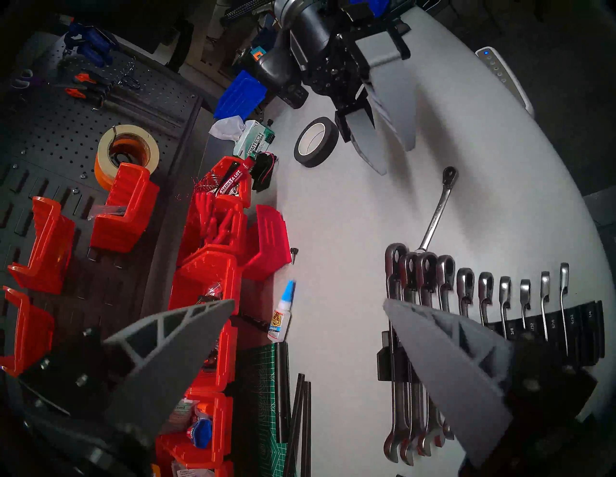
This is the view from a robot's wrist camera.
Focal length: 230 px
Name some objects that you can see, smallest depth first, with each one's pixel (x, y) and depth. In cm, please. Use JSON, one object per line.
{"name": "metal ratcheting wrench", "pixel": [525, 285], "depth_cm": 18.3}
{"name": "metal ratcheting wrench", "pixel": [505, 286], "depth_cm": 19.4}
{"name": "metal ratcheting wrench", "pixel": [485, 283], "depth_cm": 20.7}
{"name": "metal ratcheting wrench", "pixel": [465, 279], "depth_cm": 21.9}
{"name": "metal ratcheting wrench", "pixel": [426, 265], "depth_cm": 25.2}
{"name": "red plastic bin", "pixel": [178, 445], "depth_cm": 27.8}
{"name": "metal ratcheting wrench", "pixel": [394, 252], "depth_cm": 27.8}
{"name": "red plastic bin", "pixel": [216, 380], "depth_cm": 30.9}
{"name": "red plastic bin", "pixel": [131, 188], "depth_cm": 37.1}
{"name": "glue bottle", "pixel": [277, 332], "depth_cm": 39.4}
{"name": "red plastic bin", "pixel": [267, 250], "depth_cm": 42.4}
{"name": "beige masking tape roll", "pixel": [149, 159], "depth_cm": 42.8}
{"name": "red plastic bin", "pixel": [192, 280], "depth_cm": 45.2}
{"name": "black tape roll", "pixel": [317, 141], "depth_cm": 47.5}
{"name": "red plastic bin", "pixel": [189, 248], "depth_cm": 48.5}
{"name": "red plastic bin", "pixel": [220, 168], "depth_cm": 48.7}

